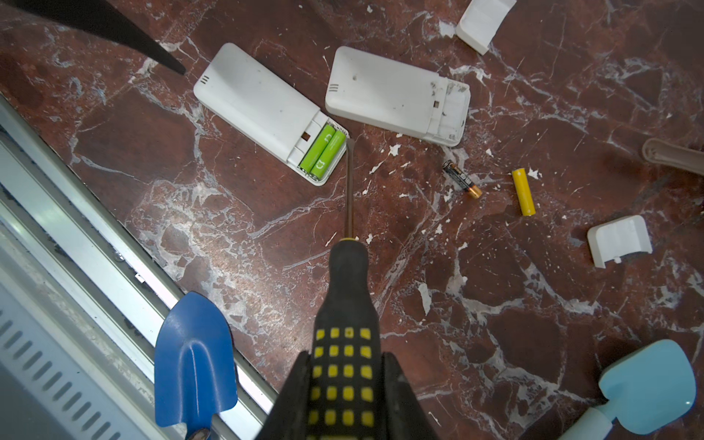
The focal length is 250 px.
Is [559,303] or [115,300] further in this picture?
[559,303]

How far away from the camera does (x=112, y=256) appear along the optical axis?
0.694ft

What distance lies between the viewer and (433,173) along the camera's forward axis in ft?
0.779

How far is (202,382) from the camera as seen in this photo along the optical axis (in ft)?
0.683

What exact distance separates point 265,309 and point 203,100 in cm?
17.4

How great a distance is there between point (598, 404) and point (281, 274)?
0.336m

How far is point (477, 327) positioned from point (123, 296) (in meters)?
0.320

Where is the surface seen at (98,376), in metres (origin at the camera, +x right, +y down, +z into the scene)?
(-0.204, 0.120, 0.206)

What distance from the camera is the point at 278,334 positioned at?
222mm

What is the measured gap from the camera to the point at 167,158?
21.7 cm

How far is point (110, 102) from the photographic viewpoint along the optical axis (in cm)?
21.4

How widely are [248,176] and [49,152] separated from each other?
0.165 metres

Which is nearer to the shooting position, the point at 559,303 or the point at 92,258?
the point at 92,258

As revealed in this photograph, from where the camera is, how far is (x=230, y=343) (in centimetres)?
21.5

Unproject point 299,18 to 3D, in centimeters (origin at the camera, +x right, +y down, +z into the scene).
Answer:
(-4.1, -17.7, 23.0)

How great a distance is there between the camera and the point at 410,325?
0.232 m

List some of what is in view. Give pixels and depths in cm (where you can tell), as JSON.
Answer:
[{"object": "black-and-yellow screwdriver", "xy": [347, 304]}, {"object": "black battery", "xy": [461, 179], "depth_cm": 23.0}, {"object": "loose yellow battery", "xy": [523, 186], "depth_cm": 23.6}]
